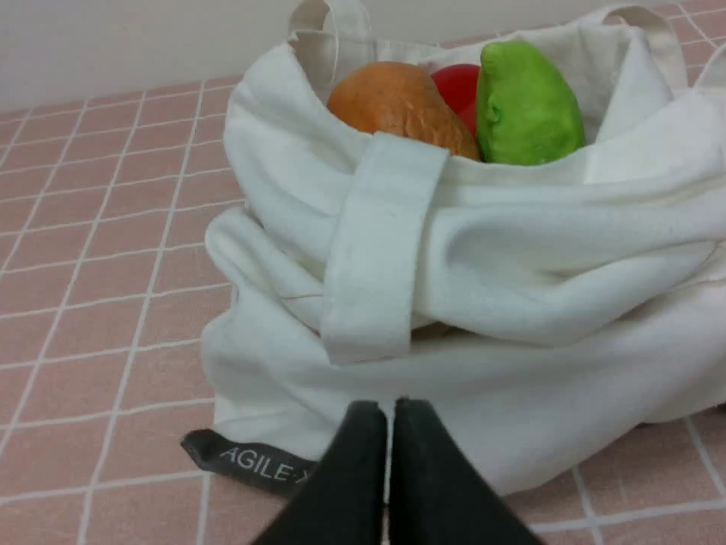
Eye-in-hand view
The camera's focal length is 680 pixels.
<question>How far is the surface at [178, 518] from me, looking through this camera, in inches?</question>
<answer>10.4 in.</answer>
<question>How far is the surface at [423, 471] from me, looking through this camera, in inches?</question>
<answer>3.5 in.</answer>
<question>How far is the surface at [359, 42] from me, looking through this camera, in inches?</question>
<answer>13.1 in.</answer>
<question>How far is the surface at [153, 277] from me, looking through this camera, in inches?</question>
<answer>14.8 in.</answer>
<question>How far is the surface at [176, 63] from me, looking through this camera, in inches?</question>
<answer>21.3 in.</answer>
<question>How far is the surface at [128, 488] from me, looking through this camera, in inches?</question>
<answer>10.9 in.</answer>
